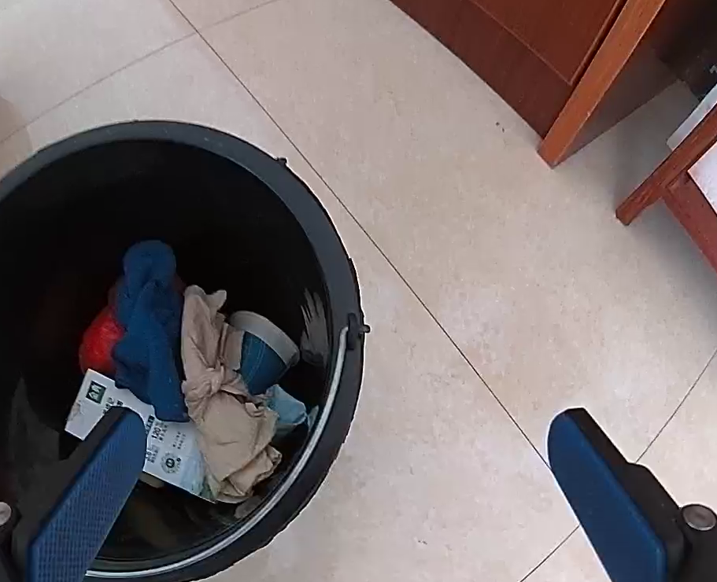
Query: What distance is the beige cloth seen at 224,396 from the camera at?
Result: 0.302 meters
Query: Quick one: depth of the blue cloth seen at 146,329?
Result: 0.298 meters
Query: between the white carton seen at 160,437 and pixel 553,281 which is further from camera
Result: Pixel 553,281
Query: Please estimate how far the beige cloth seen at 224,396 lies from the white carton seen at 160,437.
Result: 0.061 meters
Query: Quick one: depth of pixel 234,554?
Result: 0.174 meters
